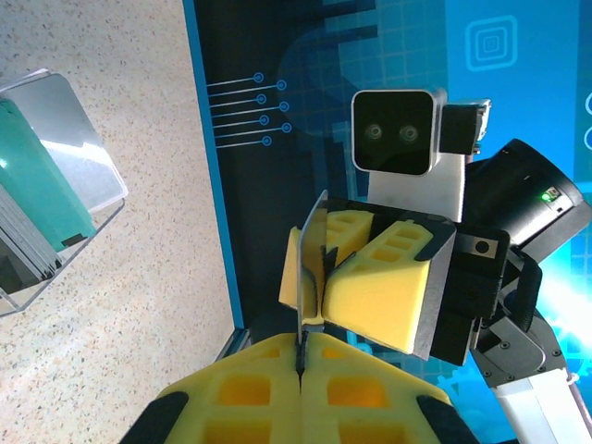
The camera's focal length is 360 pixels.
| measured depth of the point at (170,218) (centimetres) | 46.6 |
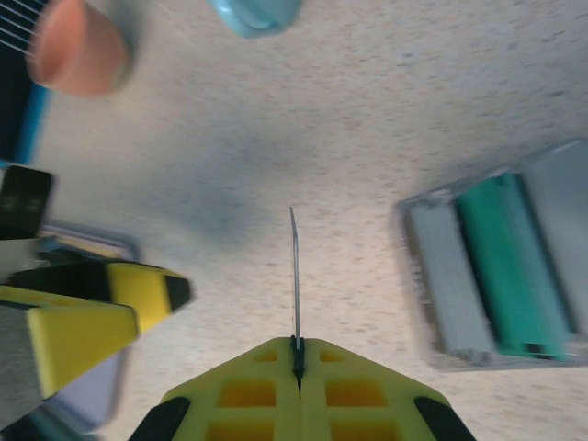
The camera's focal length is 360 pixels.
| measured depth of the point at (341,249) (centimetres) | 29.1 |
